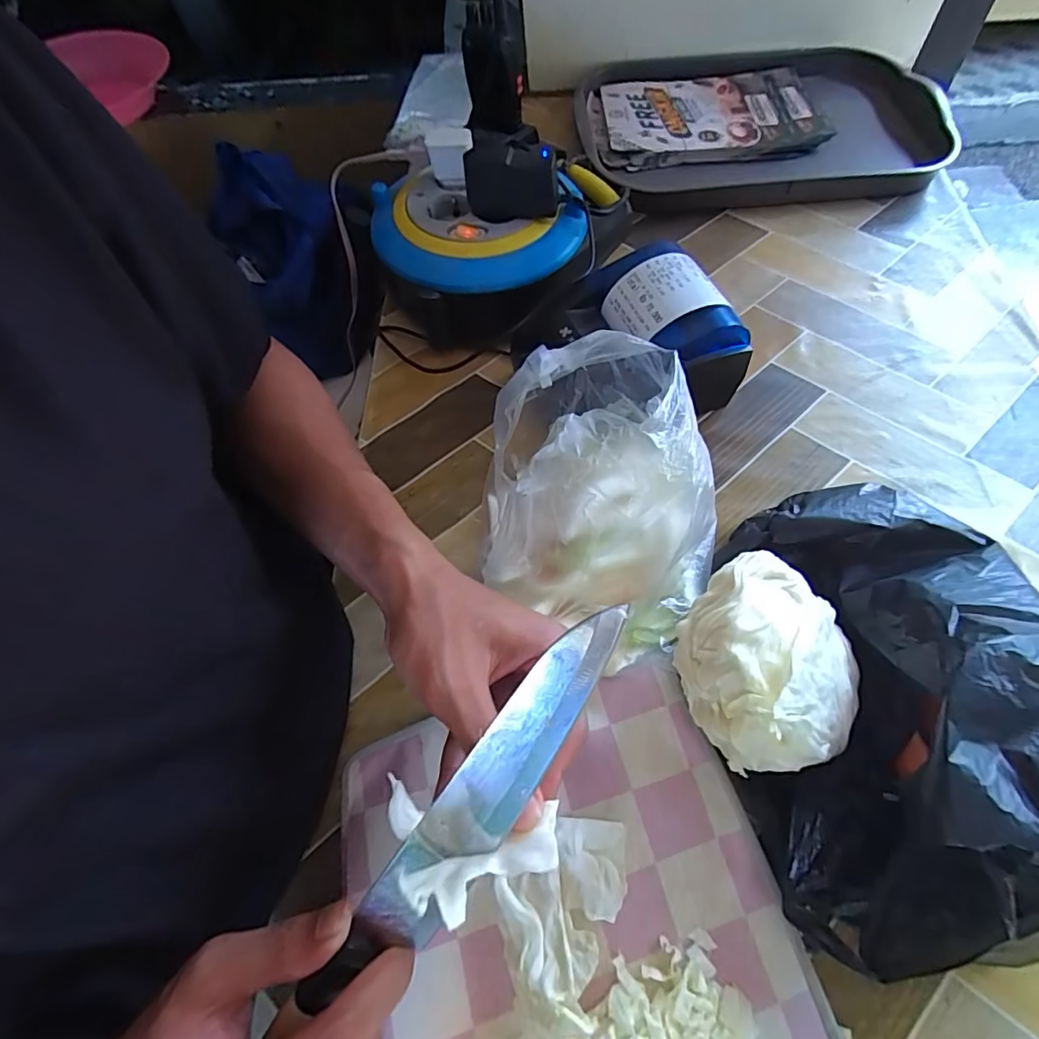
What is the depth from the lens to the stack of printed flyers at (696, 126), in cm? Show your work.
Edges: (595, 137), (824, 117)
Real size parallel to the image plane: about 27.2 cm
Size in pixels = sqrt((824 - 595)^2 + (137 - 117)^2) = 230 px
Focal length: about 540 px
Depth = focal length * real size / size in pixels = 540 * 27.2 / 230 = 63.9 cm
